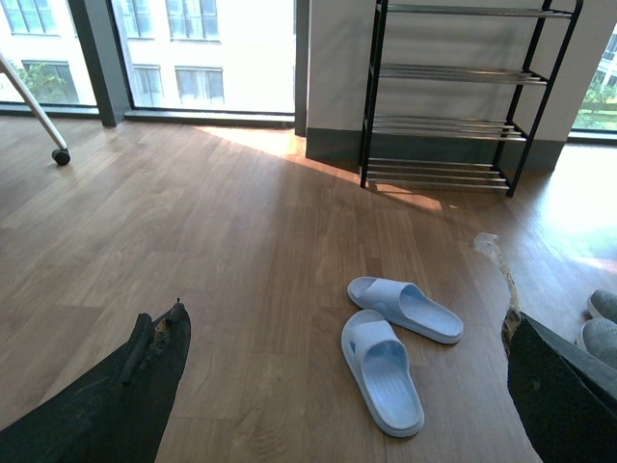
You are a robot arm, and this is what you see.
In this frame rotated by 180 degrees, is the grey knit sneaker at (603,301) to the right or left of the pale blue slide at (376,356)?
Left.
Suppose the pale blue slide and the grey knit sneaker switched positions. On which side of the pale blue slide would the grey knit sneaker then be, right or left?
Left.
